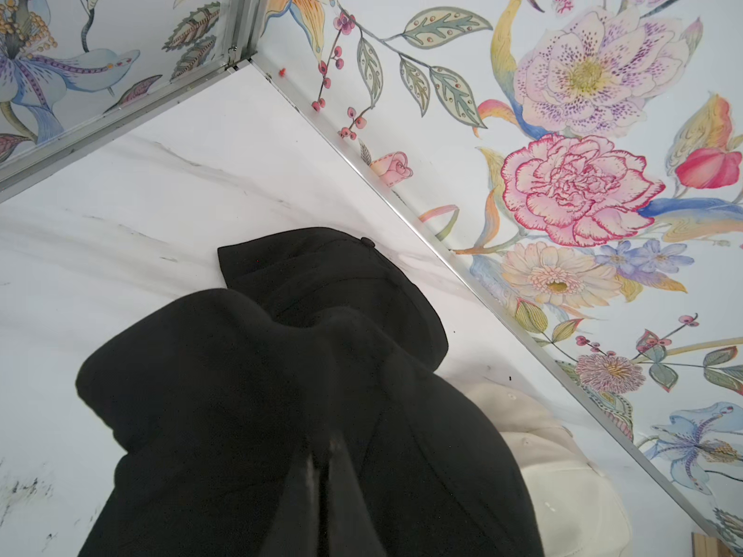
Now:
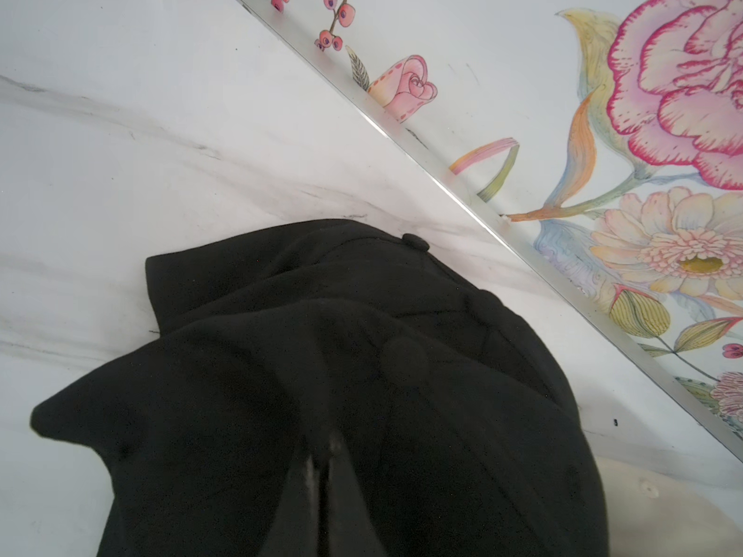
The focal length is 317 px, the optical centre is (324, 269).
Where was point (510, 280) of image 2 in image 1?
[452, 290]
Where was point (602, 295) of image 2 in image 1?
[510, 304]
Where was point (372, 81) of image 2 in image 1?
[373, 161]
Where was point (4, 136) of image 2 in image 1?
[183, 191]
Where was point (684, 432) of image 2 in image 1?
[552, 390]
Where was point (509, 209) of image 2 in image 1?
[455, 246]
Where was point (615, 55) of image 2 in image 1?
[503, 171]
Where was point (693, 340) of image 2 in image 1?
[560, 334]
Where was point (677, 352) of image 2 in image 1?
[553, 342]
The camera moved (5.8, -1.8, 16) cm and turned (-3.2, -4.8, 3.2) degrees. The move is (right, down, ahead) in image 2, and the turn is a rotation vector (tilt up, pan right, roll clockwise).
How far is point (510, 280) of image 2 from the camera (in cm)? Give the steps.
Match in image 1: (452, 290)
Lens distortion: small
Without the rotation = (452, 290) rotated by (3.2, 4.8, -3.2) degrees = (484, 265)
Parallax in x = 484 - 510 = -26 px
Pixels from centre = 484 - 324 = 160 px
Depth = (focal length * move right - pixels from centre * move ahead) / parallax = (317 * 5.8 - 160 * 16) / (-26) = (1838.6 - 2560) / (-26) = -721.4 / (-26) = 27.7 cm
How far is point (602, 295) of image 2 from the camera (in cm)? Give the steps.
Match in image 1: (510, 304)
Lens distortion: small
Without the rotation = (510, 304) rotated by (3.2, 4.8, -3.2) degrees = (548, 276)
Parallax in x = 548 - 602 = -54 px
Pixels from centre = 548 - 324 = 224 px
Depth = (focal length * move right - pixels from centre * move ahead) / parallax = (317 * 5.8 - 224 * 16) / (-54) = (1838.6 - 3584) / (-54) = -1745.4 / (-54) = 32.3 cm
